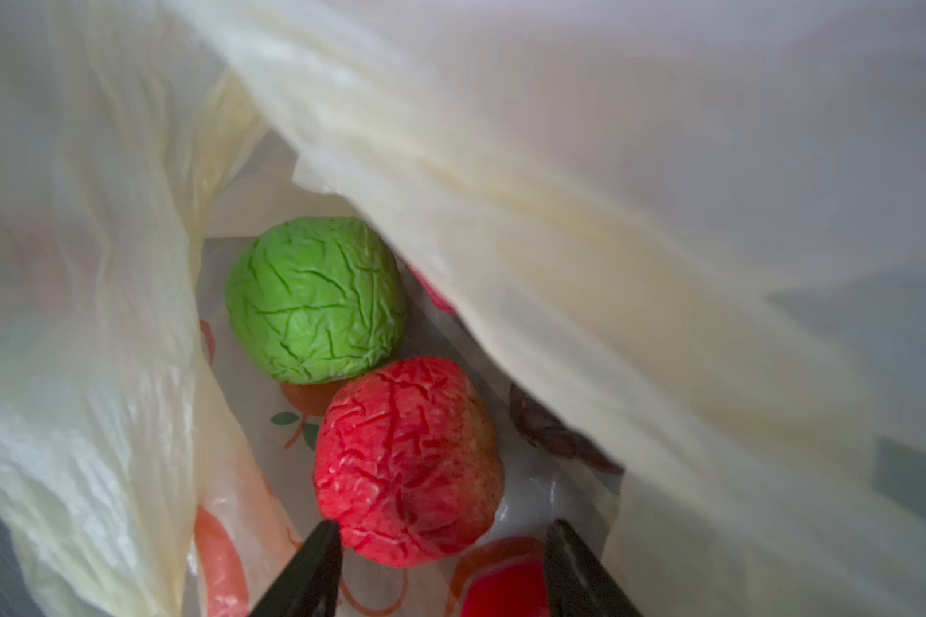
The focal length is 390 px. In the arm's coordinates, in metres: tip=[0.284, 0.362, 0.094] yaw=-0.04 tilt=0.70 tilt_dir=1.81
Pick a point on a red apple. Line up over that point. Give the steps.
Red apple: pixel (407, 459)
Spot straight below the gripper: (469, 519)
Error right in the image ≈ -0.016 m
Error up in the image ≈ 0.016 m
Image right, in the arm's axes = (cos(yaw), sin(yaw)) = (cos(-0.04), sin(-0.04)) = (0.999, -0.040)
Image up, in the arm's axes = (-sin(yaw), cos(yaw)) = (0.040, 0.999)
Move = error right · image right + error up · image up = -0.016 · (0.999, -0.040) + 0.016 · (0.040, 0.999) = (-0.015, 0.017) m
Target = tip + move = (0.284, 0.362) + (-0.015, 0.017) = (0.269, 0.379) m
Length of the move = √((-0.015)² + 0.017²) = 0.023 m
Lined up to begin with (within 0.02 m)? 0.023 ≥ 0.02, so no
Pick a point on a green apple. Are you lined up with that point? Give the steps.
Green apple: pixel (315, 307)
Spot straight below the gripper: (469, 519)
Error right in the image ≈ -0.046 m
Error up in the image ≈ 0.057 m
Image right, in the arm's axes = (cos(yaw), sin(yaw)) = (cos(-0.04), sin(-0.04)) = (0.999, -0.040)
Image up, in the arm's axes = (-sin(yaw), cos(yaw)) = (0.040, 0.999)
Move = error right · image right + error up · image up = -0.046 · (0.999, -0.040) + 0.057 · (0.040, 0.999) = (-0.044, 0.059) m
Target = tip + move = (0.284, 0.362) + (-0.044, 0.059) = (0.240, 0.421) m
Length of the move = √((-0.044)² + 0.059²) = 0.074 m
Lined up (within 0.02 m)? 0.074 ≥ 0.02, so no
